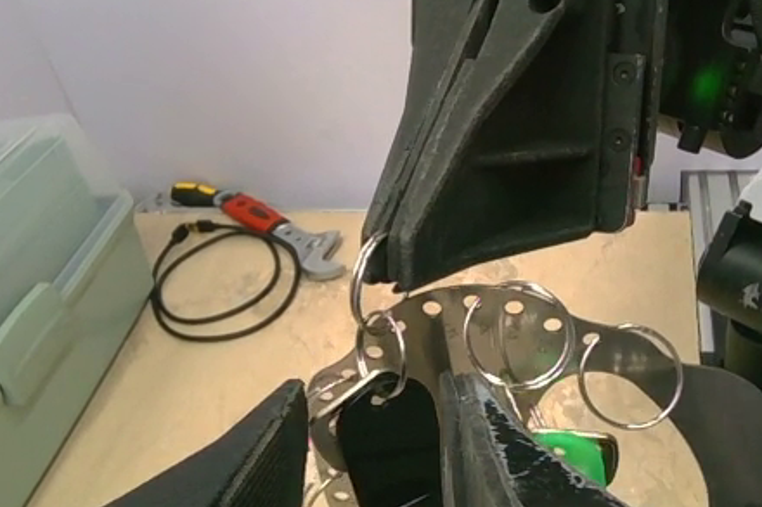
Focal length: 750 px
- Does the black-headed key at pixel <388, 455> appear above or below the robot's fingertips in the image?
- below
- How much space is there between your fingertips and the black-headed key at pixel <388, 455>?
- approximately 0.014 meters
